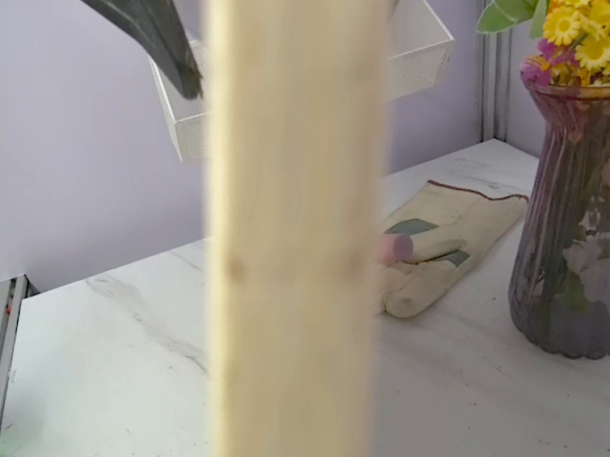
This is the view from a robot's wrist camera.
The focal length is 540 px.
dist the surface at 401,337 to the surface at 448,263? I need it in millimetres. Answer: 103mm
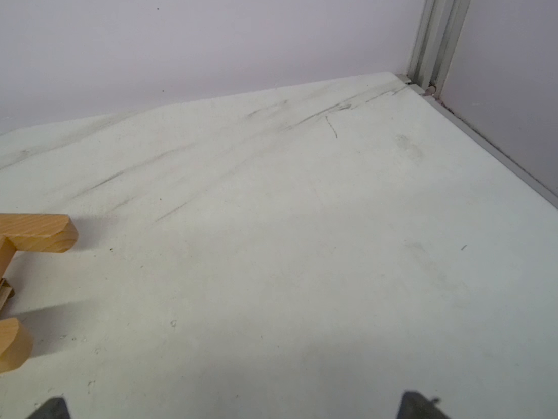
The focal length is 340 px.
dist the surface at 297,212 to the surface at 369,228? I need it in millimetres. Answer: 49mm
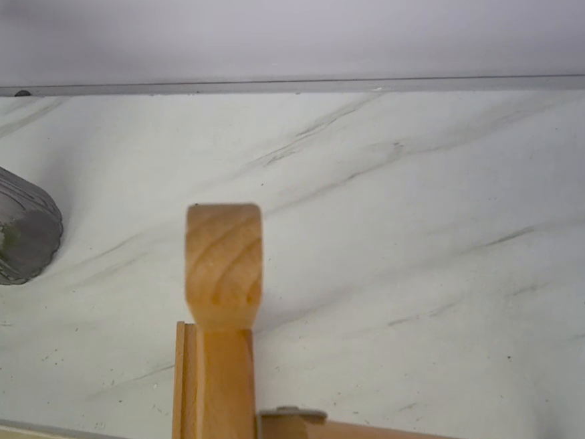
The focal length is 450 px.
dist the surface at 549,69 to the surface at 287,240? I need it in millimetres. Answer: 235mm
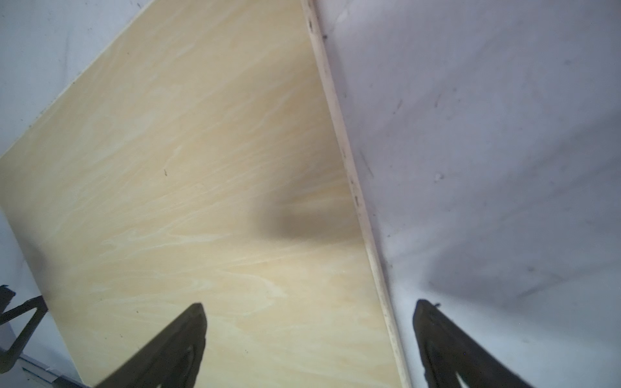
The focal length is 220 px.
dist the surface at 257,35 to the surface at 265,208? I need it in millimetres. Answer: 82mm
